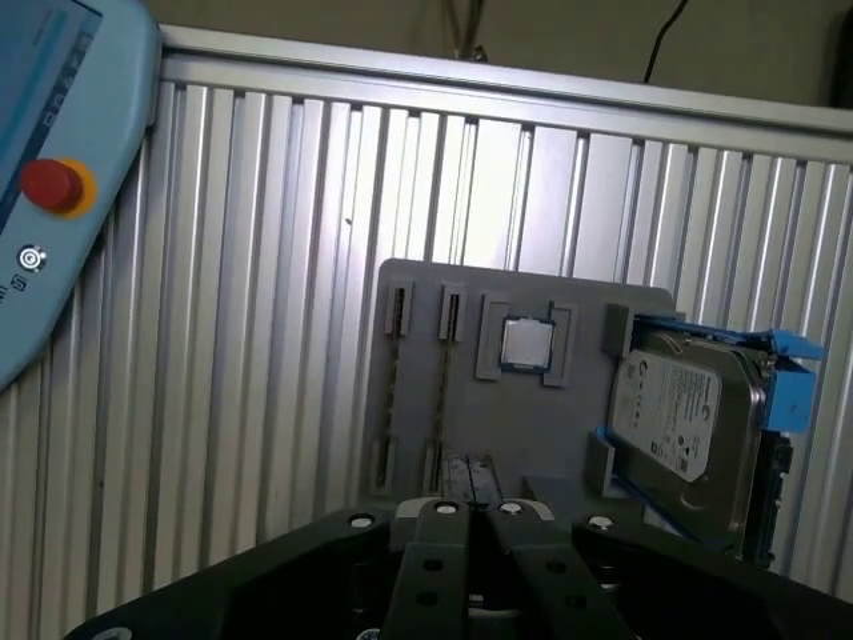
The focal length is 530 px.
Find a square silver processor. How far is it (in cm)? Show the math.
Location: (528, 336)
Edges: (524, 370), (529, 317)
Span in pixels = √((529 − 524)² + (370 − 317)²) = 53 px
Physical span ≈ 3.7 cm
Distance from the camera = focal length × physical span ÷ span in pixels = 530 × 3.7 ÷ 53 = 37.0 cm
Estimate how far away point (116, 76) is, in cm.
31.9
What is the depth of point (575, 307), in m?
0.356
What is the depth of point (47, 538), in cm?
38.2
